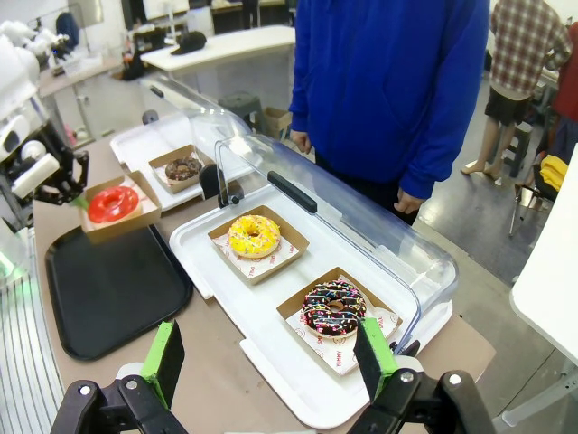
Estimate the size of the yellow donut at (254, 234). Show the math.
Real size ≈ 9.2 cm
Opposite edges: (228, 236), (280, 236)
Size in pixels = 280 - 228 = 52 px
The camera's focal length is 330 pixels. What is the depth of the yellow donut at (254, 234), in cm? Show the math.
Depth = focal length × real size / size in pixels = 330 × 9.2 / 52 = 58.4 cm
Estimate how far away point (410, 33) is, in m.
0.467
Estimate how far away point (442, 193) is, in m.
1.890
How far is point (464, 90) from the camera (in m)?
0.495
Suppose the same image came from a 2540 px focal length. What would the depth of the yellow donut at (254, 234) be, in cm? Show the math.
Depth = focal length × real size / size in pixels = 2540 × 9.2 / 52 = 449.4 cm
